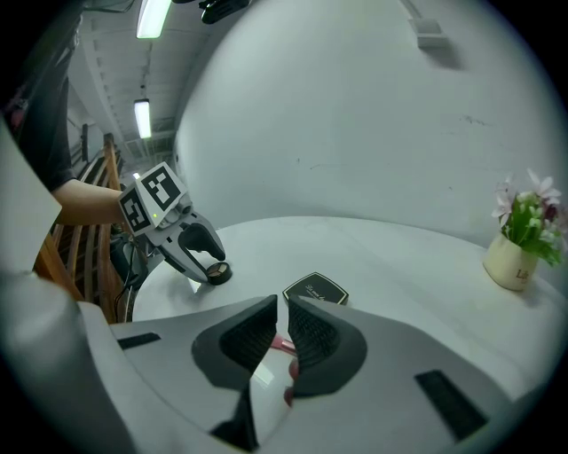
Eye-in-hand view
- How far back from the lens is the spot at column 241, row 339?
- 59 millimetres.
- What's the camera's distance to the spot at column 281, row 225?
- 452 millimetres.
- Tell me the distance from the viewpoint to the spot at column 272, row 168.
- 618 millimetres.
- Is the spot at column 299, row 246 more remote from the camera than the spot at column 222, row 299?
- Yes.
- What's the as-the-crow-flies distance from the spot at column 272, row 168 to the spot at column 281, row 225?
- 328 millimetres.
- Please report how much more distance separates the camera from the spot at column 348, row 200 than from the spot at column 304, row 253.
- 141 millimetres.
